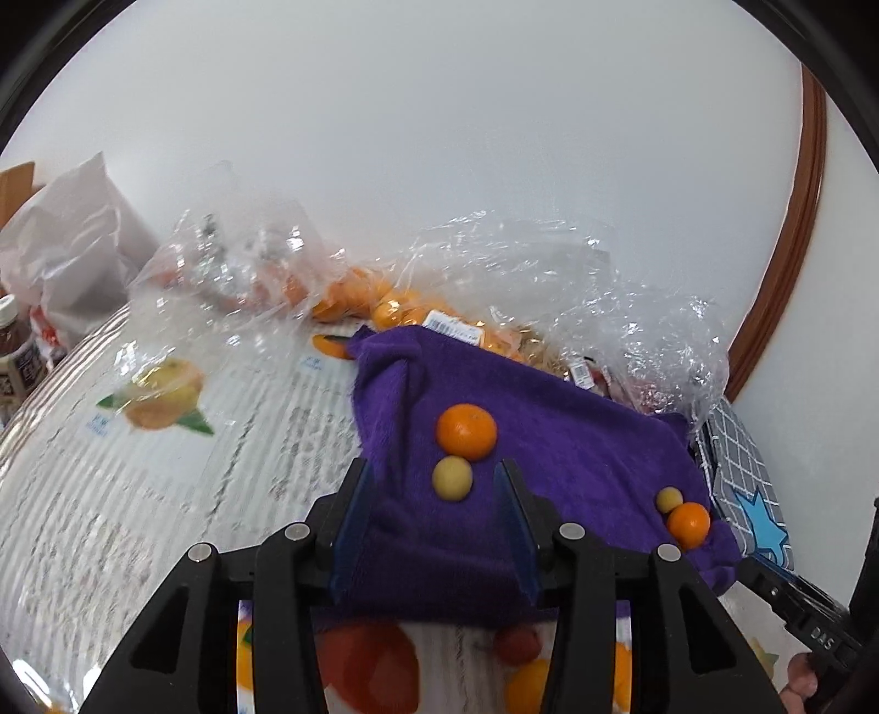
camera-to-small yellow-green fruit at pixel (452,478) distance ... 18.5 centimetres
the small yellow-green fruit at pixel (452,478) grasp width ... 2.4 centimetres
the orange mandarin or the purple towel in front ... the orange mandarin
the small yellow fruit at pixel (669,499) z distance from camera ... 23.8 centimetres
